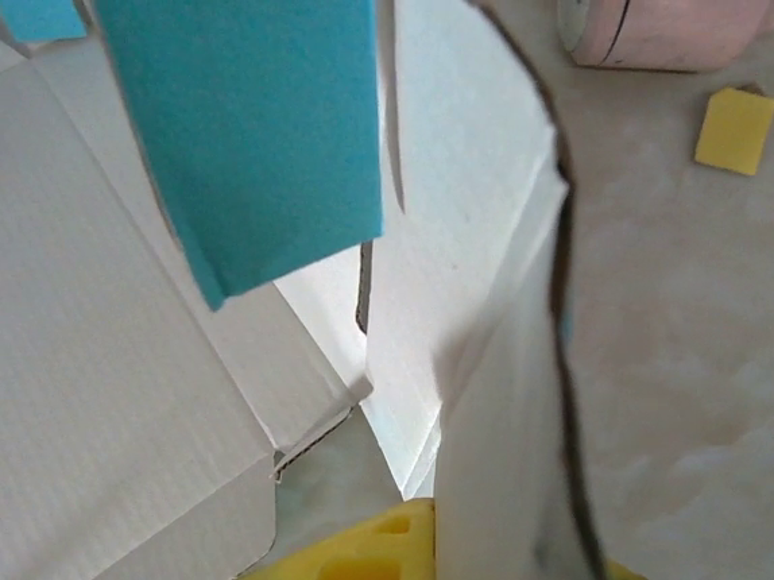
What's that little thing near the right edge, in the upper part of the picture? A small yellow block
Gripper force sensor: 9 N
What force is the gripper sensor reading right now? 9 N
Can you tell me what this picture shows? A close-up of an open white cardboard box with a blue flap or panel, on a pale surface with a small yellow block and a pink rounded object nearby.
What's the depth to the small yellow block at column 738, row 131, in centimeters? 19.5 centimetres
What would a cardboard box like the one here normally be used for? Holding or packing things
